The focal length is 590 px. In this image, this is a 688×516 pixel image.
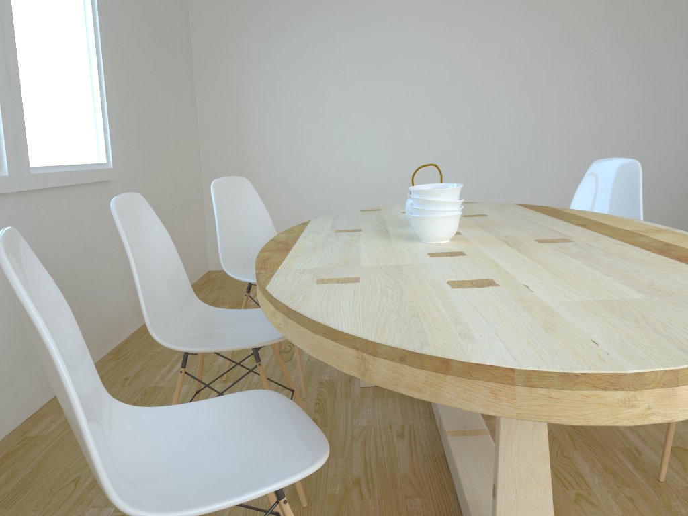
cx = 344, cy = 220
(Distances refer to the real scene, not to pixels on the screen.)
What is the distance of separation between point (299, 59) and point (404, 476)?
3.88 m

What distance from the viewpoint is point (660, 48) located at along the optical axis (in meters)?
4.92

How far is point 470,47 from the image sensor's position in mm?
4957

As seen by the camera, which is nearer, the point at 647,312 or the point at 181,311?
the point at 647,312

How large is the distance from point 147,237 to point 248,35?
3.51 metres

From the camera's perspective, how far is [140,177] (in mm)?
3695

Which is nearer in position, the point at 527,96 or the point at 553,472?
the point at 553,472

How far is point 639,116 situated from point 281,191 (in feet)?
10.2

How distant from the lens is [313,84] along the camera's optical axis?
5.02 meters

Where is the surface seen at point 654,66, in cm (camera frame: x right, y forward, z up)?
(258, 494, 128)

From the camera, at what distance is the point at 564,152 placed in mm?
5041

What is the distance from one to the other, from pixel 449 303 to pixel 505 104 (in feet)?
14.1

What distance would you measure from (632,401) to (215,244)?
4750mm

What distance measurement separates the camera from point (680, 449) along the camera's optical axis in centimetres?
189

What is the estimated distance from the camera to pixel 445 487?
175 cm

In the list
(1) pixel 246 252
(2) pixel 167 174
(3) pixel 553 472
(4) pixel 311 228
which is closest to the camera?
(3) pixel 553 472

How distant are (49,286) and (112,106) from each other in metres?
2.49

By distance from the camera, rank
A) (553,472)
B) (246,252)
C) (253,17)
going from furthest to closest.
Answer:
1. (253,17)
2. (246,252)
3. (553,472)

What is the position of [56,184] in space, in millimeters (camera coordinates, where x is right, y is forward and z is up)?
(-1248, 2578, 156)

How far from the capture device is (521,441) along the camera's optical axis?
118 centimetres

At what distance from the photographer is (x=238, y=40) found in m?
5.00

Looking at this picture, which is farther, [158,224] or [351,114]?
[351,114]

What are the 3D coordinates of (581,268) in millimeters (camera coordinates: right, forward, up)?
(497, 1244, -100)
